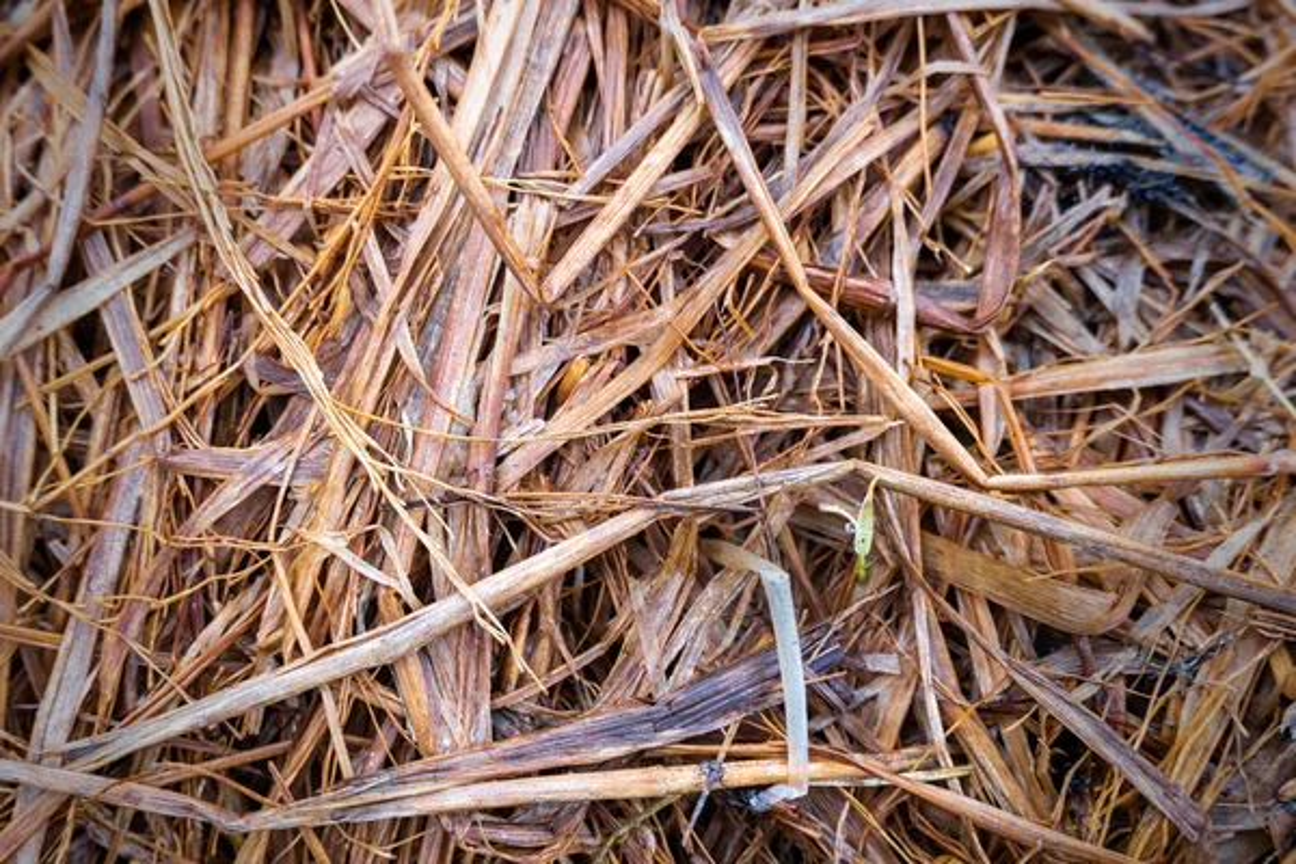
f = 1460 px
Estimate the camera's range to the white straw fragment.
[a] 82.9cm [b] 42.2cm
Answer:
[b] 42.2cm
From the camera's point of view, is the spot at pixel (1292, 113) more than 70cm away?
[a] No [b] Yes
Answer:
[a] No
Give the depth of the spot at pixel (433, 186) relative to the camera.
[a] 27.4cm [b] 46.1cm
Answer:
[b] 46.1cm
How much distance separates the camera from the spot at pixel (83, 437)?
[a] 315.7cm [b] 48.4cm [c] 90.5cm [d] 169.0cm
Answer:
[b] 48.4cm
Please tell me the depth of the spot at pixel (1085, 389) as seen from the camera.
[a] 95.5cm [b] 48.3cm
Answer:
[b] 48.3cm
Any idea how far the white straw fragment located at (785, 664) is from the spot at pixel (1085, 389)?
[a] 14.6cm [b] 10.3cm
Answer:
[a] 14.6cm
